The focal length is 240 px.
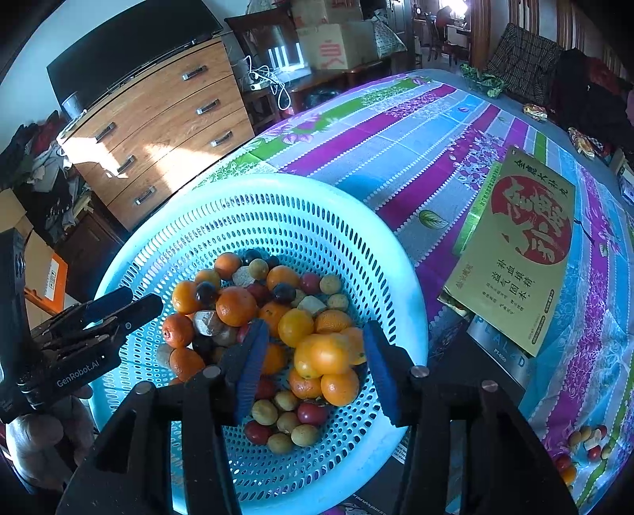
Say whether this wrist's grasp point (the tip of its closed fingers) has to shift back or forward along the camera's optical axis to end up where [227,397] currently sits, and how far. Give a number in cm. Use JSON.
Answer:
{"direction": "back", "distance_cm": 6.5}

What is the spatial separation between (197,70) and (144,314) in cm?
100.4

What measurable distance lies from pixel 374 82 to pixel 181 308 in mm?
859

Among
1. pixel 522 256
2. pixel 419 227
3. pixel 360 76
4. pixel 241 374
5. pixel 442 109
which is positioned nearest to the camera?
pixel 241 374

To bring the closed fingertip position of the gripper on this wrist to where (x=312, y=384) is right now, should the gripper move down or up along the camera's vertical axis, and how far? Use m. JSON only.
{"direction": "down", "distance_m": 0.071}

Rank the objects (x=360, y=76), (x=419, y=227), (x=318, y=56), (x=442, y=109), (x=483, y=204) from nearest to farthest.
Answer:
(x=483, y=204) → (x=419, y=227) → (x=442, y=109) → (x=318, y=56) → (x=360, y=76)

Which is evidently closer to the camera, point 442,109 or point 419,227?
point 419,227

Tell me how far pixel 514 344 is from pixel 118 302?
35.7cm

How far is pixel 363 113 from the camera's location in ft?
1.694

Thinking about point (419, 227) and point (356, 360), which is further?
point (419, 227)

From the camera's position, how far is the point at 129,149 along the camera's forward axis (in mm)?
638

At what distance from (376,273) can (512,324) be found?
13.5 centimetres

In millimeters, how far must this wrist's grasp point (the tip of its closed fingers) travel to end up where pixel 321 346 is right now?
67

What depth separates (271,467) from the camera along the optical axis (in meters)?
0.160

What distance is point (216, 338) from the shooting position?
233 millimetres

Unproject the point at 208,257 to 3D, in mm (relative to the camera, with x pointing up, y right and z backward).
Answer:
(8, -148, -304)

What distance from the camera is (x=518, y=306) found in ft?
0.519

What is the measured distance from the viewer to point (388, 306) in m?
0.182

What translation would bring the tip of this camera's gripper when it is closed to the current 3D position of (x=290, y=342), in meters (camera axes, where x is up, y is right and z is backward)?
(-0.037, -0.027, -0.087)

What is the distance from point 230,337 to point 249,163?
1.154ft

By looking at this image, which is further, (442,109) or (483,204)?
(442,109)

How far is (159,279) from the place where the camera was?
0.878ft

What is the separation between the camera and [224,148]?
0.966 meters

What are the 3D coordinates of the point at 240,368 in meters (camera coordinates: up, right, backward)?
(-0.037, -0.027, -0.077)

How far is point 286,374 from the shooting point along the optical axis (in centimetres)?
22.7

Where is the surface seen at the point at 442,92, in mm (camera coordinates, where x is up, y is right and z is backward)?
(582, 422, -595)

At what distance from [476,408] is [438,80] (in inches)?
42.65
